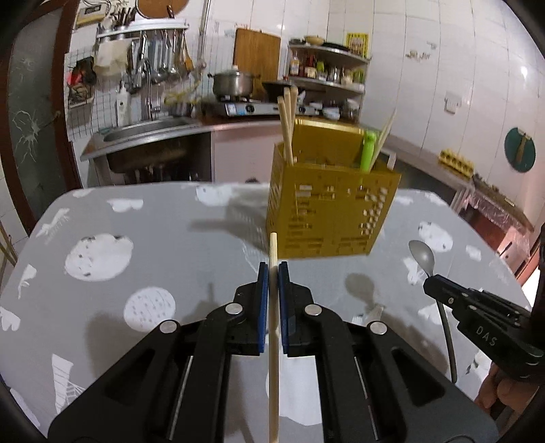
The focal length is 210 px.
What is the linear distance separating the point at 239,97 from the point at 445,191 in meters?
1.35

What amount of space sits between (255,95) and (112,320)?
162.1cm

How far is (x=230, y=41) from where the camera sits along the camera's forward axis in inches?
44.24

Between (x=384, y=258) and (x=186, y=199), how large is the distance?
1.125ft

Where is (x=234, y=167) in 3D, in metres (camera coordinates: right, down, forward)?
(-0.212, -0.277, 1.150)

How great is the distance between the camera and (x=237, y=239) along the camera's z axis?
28.9 centimetres

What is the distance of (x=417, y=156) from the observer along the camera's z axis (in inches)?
39.30

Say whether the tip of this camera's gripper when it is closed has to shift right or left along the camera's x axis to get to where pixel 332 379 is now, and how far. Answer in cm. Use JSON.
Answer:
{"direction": "right", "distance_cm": 1.7}

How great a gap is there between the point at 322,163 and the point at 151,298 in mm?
276

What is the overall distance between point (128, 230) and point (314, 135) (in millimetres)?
304

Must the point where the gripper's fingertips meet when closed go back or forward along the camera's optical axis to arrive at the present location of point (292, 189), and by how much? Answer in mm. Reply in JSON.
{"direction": "forward", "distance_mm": 84}

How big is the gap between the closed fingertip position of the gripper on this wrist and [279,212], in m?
0.11

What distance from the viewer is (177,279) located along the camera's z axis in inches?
8.64

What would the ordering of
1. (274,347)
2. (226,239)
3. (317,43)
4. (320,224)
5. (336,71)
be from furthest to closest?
(336,71) > (317,43) > (226,239) > (320,224) > (274,347)

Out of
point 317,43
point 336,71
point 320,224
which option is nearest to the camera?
point 320,224

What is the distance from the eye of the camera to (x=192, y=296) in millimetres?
205

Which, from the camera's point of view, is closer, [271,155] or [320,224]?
[320,224]

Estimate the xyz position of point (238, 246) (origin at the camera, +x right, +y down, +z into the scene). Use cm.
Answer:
(-4.5, 3.9, 27.8)

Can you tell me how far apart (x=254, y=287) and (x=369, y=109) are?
2.06 m

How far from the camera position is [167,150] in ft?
2.88

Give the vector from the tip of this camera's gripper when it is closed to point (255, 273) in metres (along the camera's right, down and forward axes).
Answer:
(-0.019, 0.033, 0.114)

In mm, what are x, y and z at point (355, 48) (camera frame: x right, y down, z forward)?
(801, -1621, 1426)

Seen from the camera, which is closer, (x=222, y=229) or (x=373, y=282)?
(x=373, y=282)

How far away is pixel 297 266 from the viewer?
0.26 meters

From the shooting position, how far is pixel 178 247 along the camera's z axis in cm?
25.9

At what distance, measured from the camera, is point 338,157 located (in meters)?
0.28

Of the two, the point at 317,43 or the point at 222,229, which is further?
the point at 317,43
